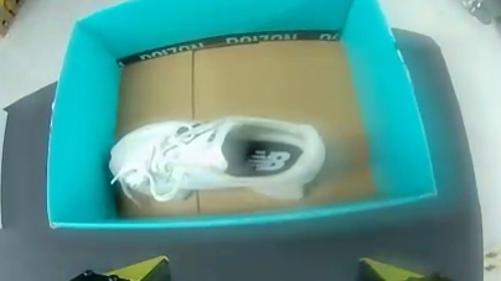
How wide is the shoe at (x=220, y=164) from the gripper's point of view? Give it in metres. 0.073 m.
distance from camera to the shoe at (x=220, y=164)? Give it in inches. 9.7 in.
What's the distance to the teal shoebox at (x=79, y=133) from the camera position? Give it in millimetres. 281 mm.
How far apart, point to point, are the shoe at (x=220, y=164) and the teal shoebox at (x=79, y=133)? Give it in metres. 0.211 m.
